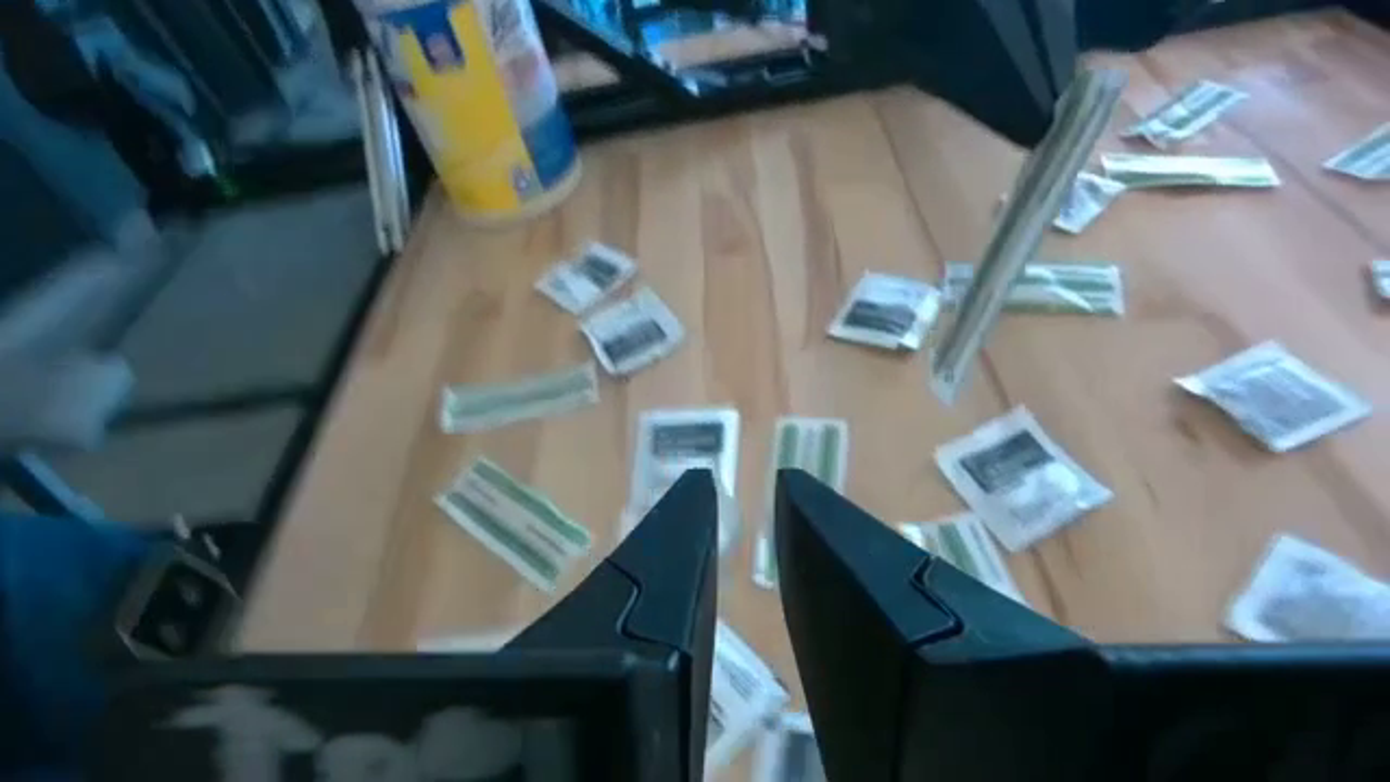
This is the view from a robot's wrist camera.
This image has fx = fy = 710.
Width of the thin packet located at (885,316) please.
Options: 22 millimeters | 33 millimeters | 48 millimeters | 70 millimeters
48 millimeters
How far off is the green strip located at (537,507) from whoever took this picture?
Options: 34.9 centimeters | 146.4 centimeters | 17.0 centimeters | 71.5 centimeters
34.9 centimeters
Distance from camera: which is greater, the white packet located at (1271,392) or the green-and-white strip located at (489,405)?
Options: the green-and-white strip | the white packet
the green-and-white strip
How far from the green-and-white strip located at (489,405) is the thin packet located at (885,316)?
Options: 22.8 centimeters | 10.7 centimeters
22.8 centimeters
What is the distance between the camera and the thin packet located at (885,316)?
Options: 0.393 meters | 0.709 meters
0.393 meters
